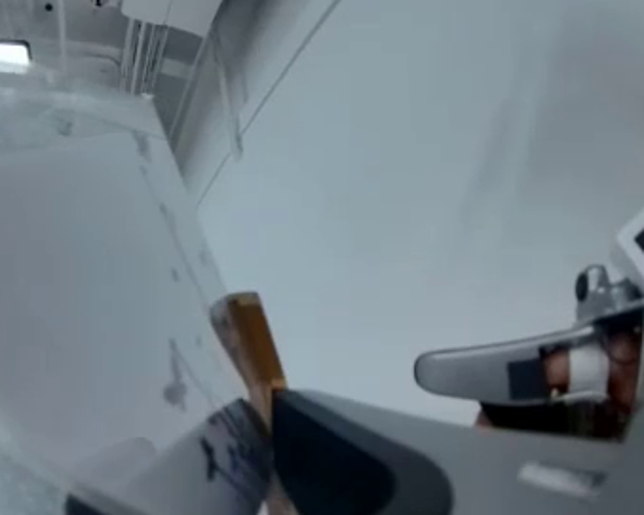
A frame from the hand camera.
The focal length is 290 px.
Does the camera see the surface at (489, 352) from a shorter distance than the surface at (373, 282)? Yes.
How far does the surface at (445, 291) lie from the point of view of this shot? Give it in mm. Depth: 504 mm.
How far away from the viewer does the surface at (327, 151) sit? Give it in mm. I'd estimate 777 mm.
Which is the far one, the surface at (462, 344) or the surface at (373, 373)? the surface at (373, 373)
